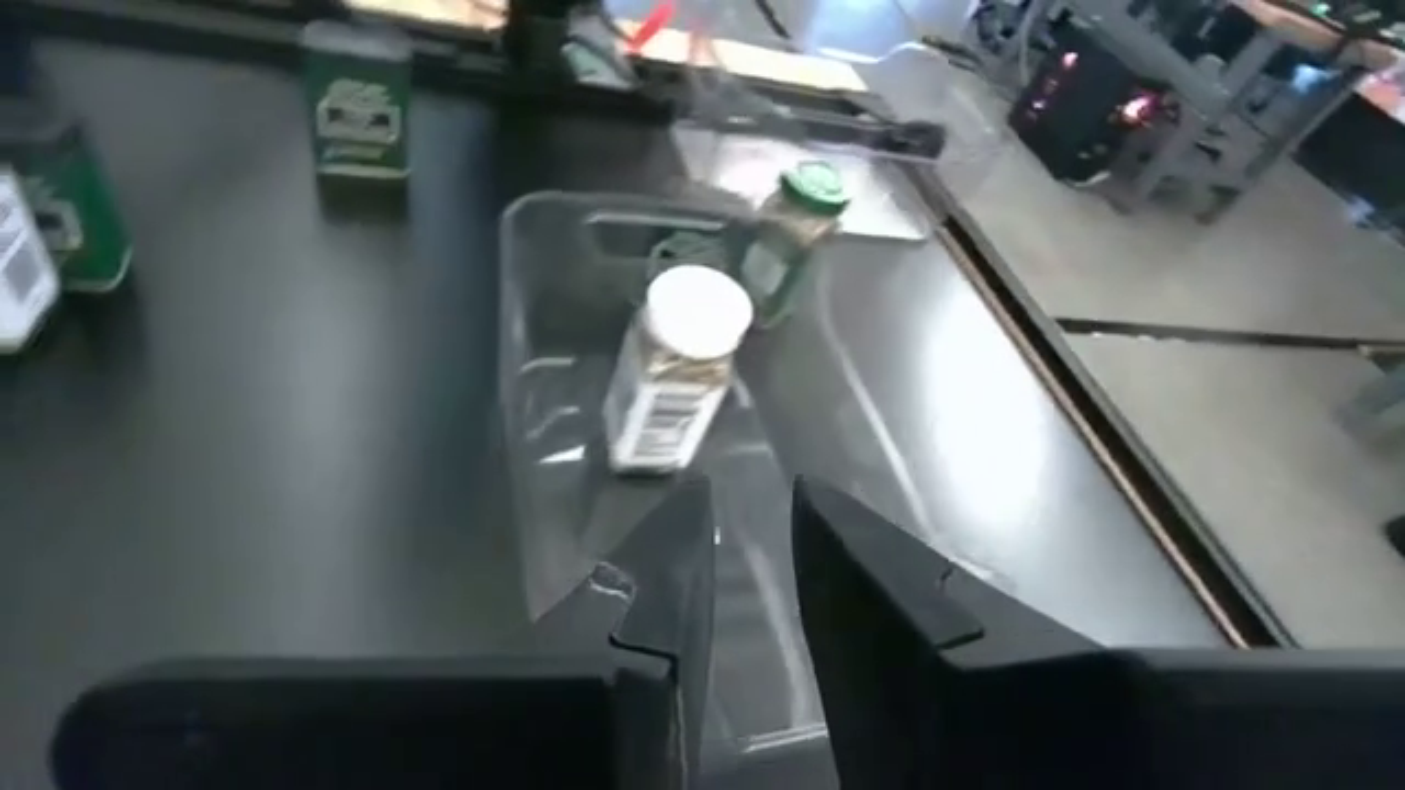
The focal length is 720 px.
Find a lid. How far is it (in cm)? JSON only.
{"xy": [694, 303], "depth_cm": 31.2}
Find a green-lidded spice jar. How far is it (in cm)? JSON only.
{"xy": [354, 55], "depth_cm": 41.0}
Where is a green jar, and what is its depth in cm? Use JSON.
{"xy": [47, 150], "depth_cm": 29.8}
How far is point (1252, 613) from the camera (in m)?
0.435
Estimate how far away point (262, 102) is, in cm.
49.2
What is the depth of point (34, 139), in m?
0.294
